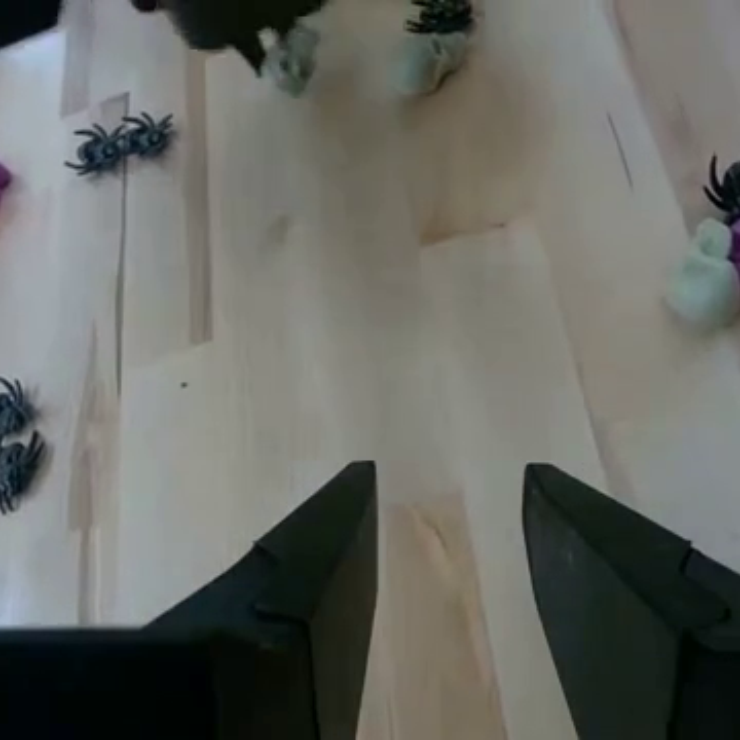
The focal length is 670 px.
Operator: how far is the small black spider at x=9, y=412 off the gripper centerline, left or right?
Options: 17.2cm left | 17.2cm right
Robot: 17.2cm left
Operator: would 10cm of forward travel leave the gripper short of the small black spider at x=9, y=412
Options: No | Yes
Robot: Yes
